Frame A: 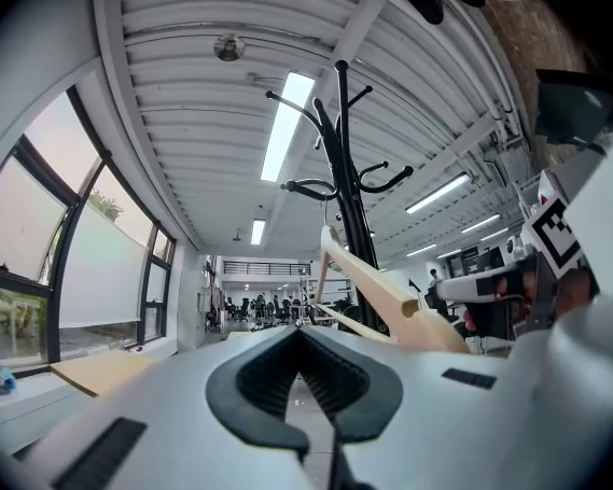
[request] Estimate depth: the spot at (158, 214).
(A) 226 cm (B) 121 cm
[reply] A
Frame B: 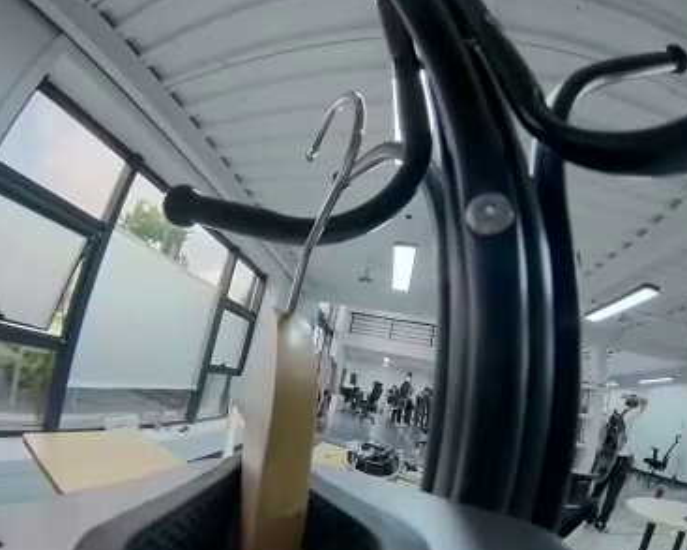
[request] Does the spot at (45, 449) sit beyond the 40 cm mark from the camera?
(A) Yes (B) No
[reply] A
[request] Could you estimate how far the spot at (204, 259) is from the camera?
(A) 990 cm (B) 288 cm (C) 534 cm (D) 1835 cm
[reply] B
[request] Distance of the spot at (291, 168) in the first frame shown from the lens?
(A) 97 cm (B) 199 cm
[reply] B
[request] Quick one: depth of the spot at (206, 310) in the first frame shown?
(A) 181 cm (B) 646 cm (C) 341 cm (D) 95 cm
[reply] C
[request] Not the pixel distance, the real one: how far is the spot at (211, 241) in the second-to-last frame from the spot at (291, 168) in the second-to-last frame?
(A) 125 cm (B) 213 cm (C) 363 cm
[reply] C
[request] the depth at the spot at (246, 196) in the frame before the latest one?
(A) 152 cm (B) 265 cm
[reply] B
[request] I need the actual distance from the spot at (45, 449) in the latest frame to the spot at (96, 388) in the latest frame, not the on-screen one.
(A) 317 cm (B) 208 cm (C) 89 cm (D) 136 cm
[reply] D
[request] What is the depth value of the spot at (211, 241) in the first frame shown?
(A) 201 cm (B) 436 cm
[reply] B
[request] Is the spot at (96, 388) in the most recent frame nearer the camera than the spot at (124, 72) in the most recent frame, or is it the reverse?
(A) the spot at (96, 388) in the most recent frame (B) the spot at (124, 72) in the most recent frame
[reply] B
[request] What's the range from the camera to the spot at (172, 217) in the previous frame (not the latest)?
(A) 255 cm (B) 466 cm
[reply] A
